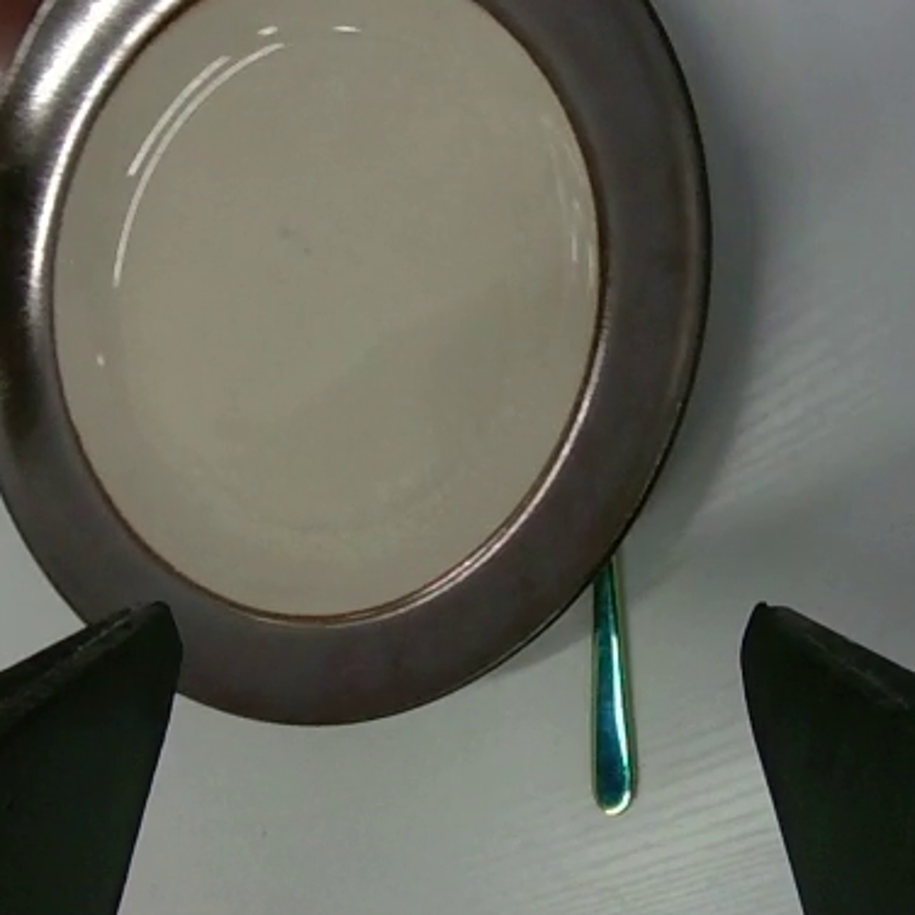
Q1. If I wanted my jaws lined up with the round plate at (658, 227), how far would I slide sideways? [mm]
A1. right 43

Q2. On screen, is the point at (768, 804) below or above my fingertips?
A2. below

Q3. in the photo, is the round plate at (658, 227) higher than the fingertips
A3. yes

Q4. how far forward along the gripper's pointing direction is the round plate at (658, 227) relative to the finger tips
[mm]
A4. 95

